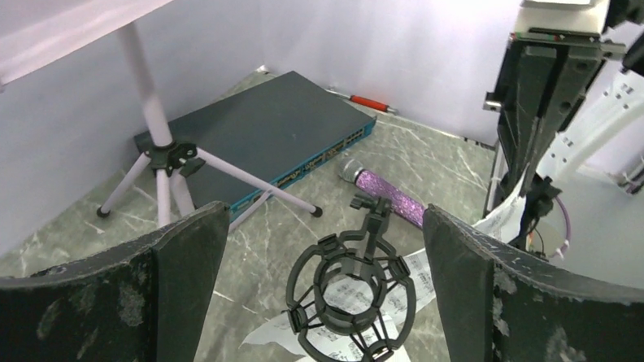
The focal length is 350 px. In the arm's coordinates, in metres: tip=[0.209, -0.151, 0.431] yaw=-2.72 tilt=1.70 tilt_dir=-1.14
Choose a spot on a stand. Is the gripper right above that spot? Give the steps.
Stand: at (175, 159)
Where the gripper would land: (317, 337)
Gap right in the picture: about -0.173 m
Gap up in the picture: about 0.200 m
Picture right, in the arm's axes = (cos(yaw), sin(yaw)) = (cos(-2.72), sin(-2.72)) = (-0.912, -0.409)
Picture up, in the arm's axes = (-sin(yaw), cos(yaw)) = (0.409, -0.912)
Move = gap right * picture right + gap up * picture up = -0.173 * (-0.912, -0.409) + 0.200 * (0.409, -0.912) = (0.240, -0.112) m
New position = tip + move = (0.209, -0.151) + (0.240, -0.112) = (0.449, -0.263) m
Distance to move = sqrt(0.240^2 + (-0.112)^2) = 0.265 m
Lined up (within 0.02 m)? 0.265 >= 0.02, so no
